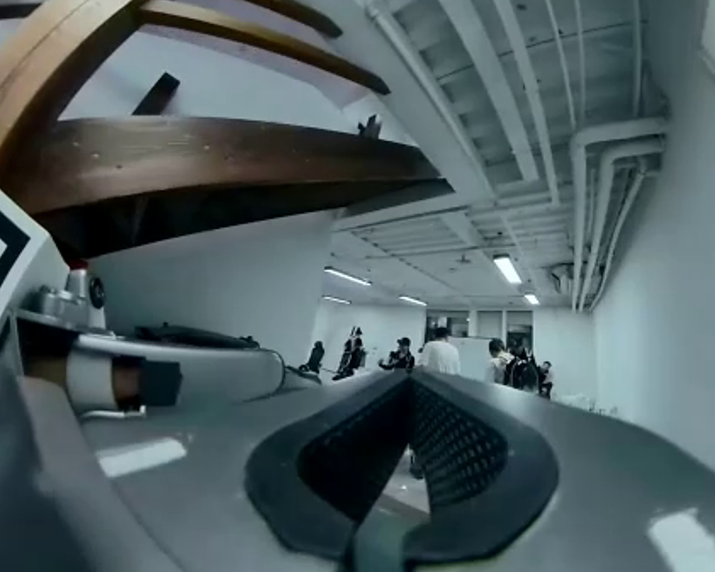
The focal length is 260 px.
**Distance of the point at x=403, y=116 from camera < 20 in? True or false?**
False.

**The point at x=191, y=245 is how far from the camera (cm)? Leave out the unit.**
162.6

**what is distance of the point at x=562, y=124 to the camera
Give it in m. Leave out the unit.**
0.983

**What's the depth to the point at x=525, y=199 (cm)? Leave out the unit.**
144.0

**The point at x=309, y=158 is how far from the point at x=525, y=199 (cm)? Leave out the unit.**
148.4

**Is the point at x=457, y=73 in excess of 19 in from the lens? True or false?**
True.

